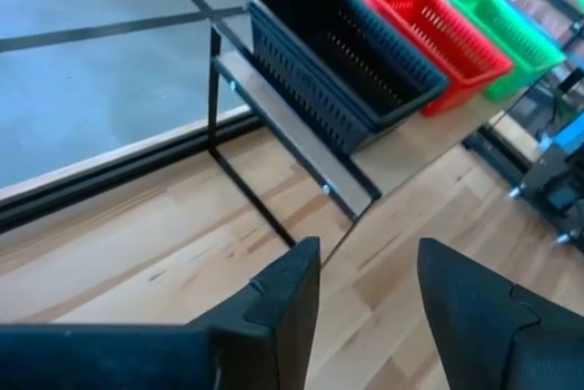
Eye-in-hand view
The red basket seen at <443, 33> is located 40 cm from the end effector's fingertips.
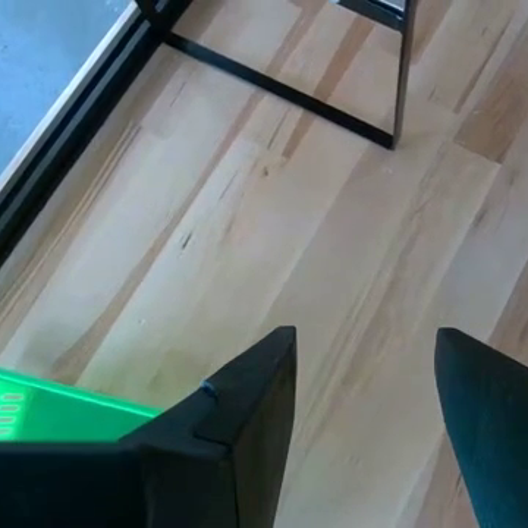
The green basket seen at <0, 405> is located 29 cm from the end effector's fingertips.
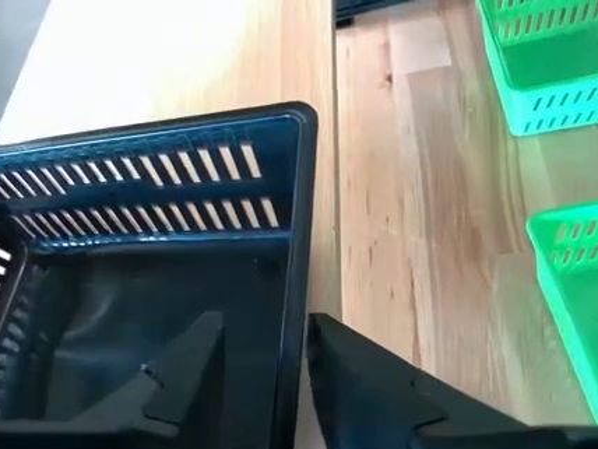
The green basket seen at <581, 53> is located 36 cm from the end effector's fingertips.
